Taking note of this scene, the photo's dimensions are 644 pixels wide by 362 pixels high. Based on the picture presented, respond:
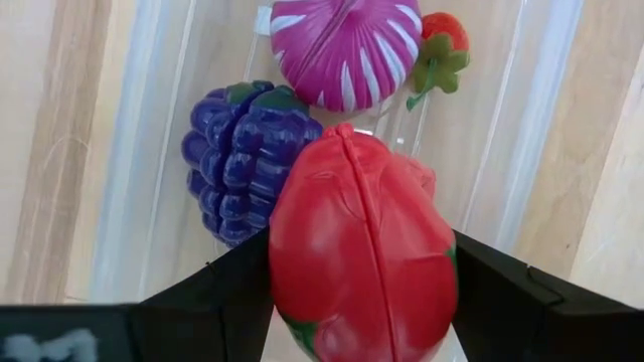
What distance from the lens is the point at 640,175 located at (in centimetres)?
15.5

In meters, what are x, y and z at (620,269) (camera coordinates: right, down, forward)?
(0.147, 0.043, 0.159)

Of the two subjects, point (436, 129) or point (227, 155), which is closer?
point (227, 155)

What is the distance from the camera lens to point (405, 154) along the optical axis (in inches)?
5.84

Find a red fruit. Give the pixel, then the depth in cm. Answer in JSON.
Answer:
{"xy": [363, 250], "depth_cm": 7.0}

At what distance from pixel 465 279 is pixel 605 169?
0.127 metres

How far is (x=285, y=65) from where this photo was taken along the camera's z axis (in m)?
0.111

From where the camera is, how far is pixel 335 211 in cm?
7.3

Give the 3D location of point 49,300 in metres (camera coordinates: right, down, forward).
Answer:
(-0.126, 0.054, 0.149)

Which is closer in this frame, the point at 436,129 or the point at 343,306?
the point at 343,306

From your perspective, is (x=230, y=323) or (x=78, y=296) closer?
(x=230, y=323)

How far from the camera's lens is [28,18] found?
13.7cm

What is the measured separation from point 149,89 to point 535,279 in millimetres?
154

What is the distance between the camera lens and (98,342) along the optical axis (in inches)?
1.39

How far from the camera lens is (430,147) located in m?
0.149

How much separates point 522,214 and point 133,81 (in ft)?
0.619

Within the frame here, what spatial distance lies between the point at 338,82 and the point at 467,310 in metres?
0.077

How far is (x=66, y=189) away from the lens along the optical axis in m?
0.144
